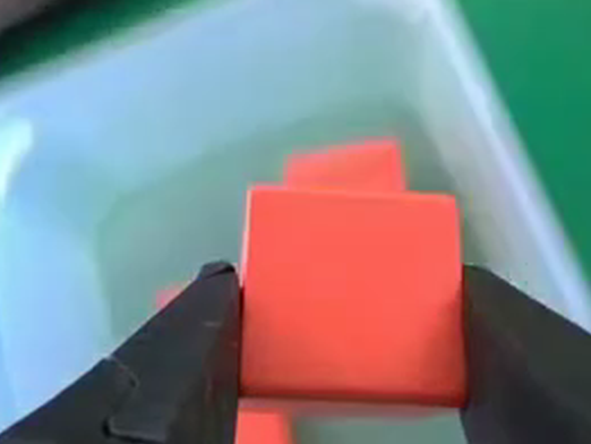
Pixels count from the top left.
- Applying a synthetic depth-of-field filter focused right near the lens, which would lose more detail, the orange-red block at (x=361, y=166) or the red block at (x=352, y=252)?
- the orange-red block
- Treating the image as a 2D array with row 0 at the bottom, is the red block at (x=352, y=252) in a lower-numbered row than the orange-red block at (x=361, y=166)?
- yes
